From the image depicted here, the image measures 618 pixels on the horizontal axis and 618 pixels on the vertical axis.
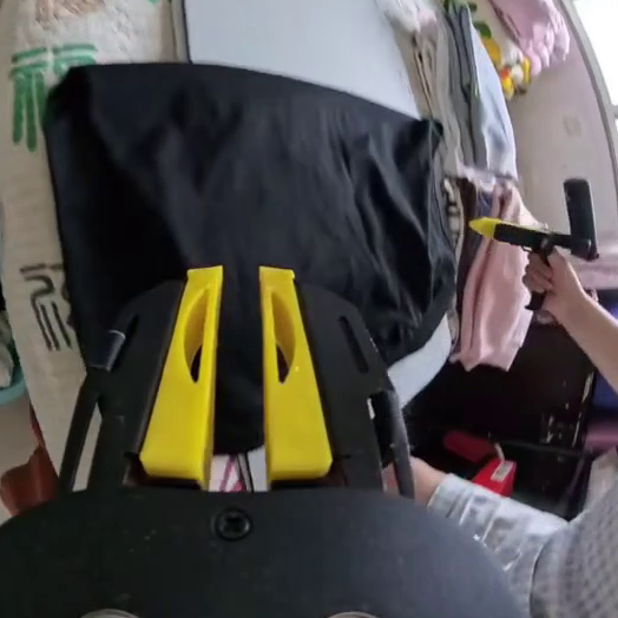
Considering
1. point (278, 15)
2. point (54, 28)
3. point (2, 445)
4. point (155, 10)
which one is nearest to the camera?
point (54, 28)

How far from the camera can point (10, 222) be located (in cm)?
19.2

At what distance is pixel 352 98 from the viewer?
1.412ft

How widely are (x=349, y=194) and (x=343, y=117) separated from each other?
112mm

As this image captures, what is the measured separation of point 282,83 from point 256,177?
0.135m

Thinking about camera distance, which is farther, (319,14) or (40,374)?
(319,14)

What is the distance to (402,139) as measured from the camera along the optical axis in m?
0.526

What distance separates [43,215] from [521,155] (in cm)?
229.3

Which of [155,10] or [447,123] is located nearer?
[155,10]

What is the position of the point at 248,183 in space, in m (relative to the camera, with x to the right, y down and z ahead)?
(-0.059, -0.126, 0.312)

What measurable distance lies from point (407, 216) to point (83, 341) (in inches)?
18.30

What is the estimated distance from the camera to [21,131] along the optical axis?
0.590 feet

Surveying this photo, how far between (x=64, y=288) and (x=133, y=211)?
0.087 meters

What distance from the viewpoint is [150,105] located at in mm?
233

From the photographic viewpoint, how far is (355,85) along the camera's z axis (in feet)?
1.475

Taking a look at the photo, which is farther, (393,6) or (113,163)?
(393,6)

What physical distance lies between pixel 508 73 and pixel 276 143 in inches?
60.15

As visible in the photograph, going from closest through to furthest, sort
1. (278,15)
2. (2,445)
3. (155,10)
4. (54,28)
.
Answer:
1. (54,28)
2. (155,10)
3. (278,15)
4. (2,445)

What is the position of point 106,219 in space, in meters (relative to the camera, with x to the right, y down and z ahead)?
(-0.162, -0.070, 0.225)

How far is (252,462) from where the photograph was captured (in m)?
0.338

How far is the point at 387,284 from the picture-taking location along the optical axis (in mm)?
493

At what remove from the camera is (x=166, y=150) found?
0.247 metres

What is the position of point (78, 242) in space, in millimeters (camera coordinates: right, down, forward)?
(-180, -49, 212)
